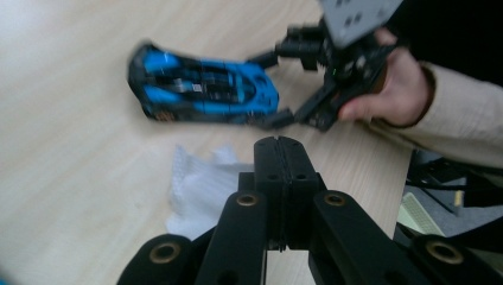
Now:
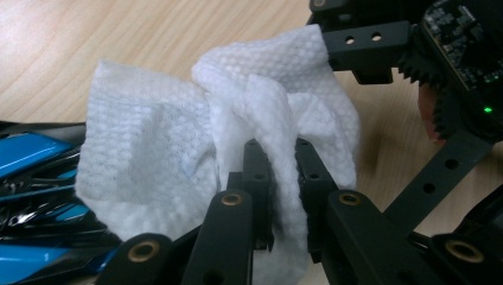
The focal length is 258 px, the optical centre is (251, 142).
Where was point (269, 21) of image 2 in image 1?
[265, 34]
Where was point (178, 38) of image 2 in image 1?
[218, 31]
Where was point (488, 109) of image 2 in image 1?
[336, 73]
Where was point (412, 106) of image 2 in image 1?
hidden
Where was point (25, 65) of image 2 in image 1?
[144, 27]
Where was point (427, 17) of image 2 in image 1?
[325, 42]
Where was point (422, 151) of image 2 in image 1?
hidden
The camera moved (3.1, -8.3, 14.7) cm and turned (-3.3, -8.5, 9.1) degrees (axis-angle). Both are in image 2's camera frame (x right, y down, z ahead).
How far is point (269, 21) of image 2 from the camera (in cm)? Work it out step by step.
Same point in image 1: (265, 34)
Lens distortion: small
Without the rotation = (265, 34) rotated by (3.3, 8.5, -9.1) degrees = (285, 10)
Shift in x = 285 - 269 = 16 px
Pixels from centre = 285 - 251 = 34 px
Depth = (focal length × move right - pixels from centre × move ahead) / shift = (258 × 3.1 - 34 × 14.7) / 16 = (799.8 - 499.8) / 16 = 300 / 16 = 18.8 cm
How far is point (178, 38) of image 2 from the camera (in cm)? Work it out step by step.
Same point in image 1: (218, 31)
Lens distortion: small
Without the rotation = (218, 31) rotated by (3.3, 8.5, -9.1) degrees = (237, 18)
Shift in x = 237 - 178 = 59 px
Pixels from centre = 237 - 251 = -14 px
Depth = (focal length × move right - pixels from centre × move ahead) / shift = (258 × 3.1 - (-14) × 14.7) / 59 = (799.8 - (-205.8)) / 59 = 1005.6 / 59 = 17.0 cm
